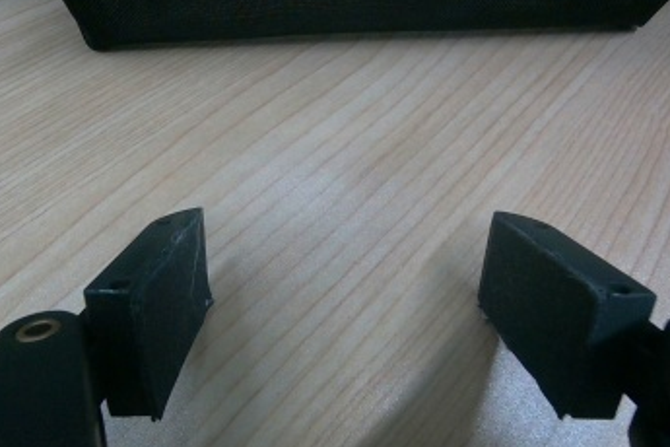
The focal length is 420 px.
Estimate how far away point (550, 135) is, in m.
0.128
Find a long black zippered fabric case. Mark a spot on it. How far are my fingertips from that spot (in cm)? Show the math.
Where the fingertips would meet: at (342, 255), depth ~ 11.4 cm
Long black zippered fabric case: at (362, 18), depth ~ 14.0 cm
Ahead = object depth - fingertip depth = 14.0 - 11.4 = 2.6 cm
Right of the fingertips ~ 0.9 cm
Down from the fingertips ~ -7.7 cm
Straight-line distance = sqrt(ahead**2 + right**2 + down**2) = sqrt(2.6**2 + 0.9**2 + (-7.7)**2) = 8.2 cm
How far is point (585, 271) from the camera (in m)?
0.064
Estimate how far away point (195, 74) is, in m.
0.140
